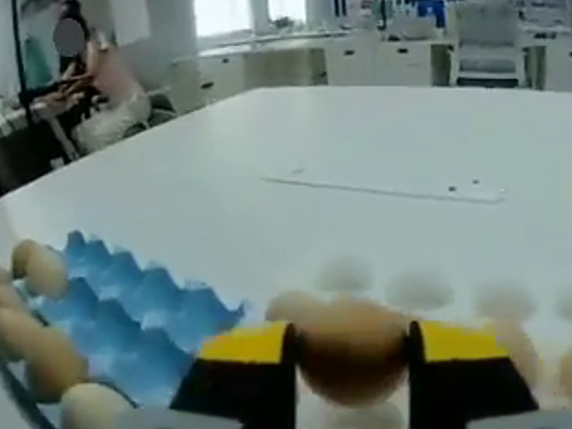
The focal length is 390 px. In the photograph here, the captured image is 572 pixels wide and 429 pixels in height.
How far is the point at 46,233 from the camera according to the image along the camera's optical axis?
1.431ft

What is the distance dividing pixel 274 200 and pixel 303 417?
11.94 inches

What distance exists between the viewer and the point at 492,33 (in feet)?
6.313

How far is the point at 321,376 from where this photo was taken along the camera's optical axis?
0.110 m

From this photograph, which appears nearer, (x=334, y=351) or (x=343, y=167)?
(x=334, y=351)

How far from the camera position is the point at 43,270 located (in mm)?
265

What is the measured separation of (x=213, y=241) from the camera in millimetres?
384

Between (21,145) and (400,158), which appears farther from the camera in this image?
(21,145)

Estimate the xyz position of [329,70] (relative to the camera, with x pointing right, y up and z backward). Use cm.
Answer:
(29.8, 103.7, -263.4)

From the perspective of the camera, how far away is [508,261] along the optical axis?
0.904 feet

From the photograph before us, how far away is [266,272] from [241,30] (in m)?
6.033

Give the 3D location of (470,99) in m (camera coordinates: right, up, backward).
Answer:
(0.402, 0.245, -0.747)

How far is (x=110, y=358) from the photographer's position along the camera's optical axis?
206mm

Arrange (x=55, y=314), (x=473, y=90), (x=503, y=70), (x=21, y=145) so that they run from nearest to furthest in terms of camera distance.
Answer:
1. (x=55, y=314)
2. (x=473, y=90)
3. (x=21, y=145)
4. (x=503, y=70)

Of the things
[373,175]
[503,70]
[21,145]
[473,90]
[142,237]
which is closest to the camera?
[142,237]

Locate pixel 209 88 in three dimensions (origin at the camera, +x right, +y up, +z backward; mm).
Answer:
(-733, 1133, -3403)

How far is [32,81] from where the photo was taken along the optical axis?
1.480 m

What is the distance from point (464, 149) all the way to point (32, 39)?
73.68 inches

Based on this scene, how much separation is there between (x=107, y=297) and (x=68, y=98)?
2.124 m

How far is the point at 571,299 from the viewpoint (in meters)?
0.184

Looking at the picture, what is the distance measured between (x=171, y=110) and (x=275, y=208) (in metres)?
2.053

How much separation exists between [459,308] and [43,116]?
216.1 cm

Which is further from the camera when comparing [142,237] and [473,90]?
[473,90]
